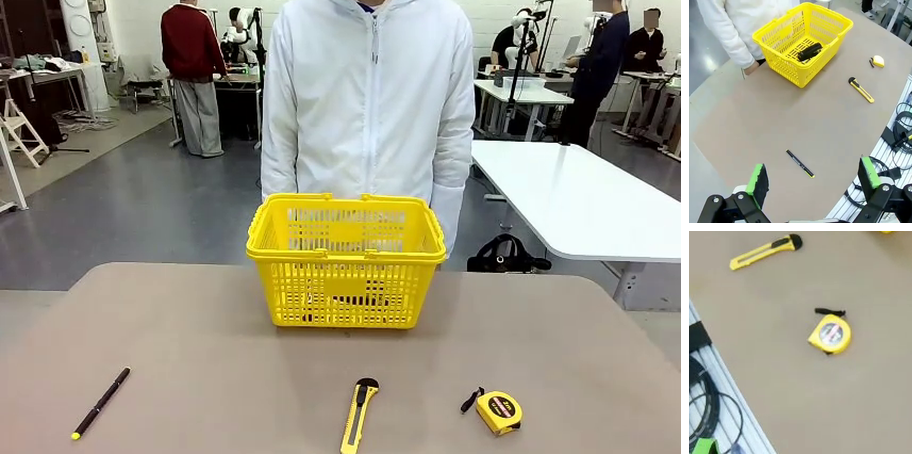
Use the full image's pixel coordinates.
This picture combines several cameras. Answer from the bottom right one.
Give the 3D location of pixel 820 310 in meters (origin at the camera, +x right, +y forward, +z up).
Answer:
(0.034, 0.652, 0.054)

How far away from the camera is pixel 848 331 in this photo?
0.611 m

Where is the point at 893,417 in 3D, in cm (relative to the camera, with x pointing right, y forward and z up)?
(14.3, 57.5, -11.7)

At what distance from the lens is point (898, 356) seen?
0.604 meters

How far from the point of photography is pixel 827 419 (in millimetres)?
595

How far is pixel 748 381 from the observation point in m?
0.640

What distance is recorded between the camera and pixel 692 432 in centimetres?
78.3

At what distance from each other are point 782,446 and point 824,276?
0.303 meters

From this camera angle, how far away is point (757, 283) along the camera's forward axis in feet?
2.294

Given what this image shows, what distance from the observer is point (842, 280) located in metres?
0.667

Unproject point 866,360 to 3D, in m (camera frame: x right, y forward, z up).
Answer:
(0.107, 0.613, -0.029)

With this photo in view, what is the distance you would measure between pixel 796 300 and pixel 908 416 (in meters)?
0.276

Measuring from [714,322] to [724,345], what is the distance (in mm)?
51

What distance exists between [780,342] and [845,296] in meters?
0.136

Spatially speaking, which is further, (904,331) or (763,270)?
(763,270)

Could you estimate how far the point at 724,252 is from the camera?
0.738 meters

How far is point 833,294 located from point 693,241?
0.327m

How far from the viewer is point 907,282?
0.642 m

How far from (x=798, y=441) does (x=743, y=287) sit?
29.9cm
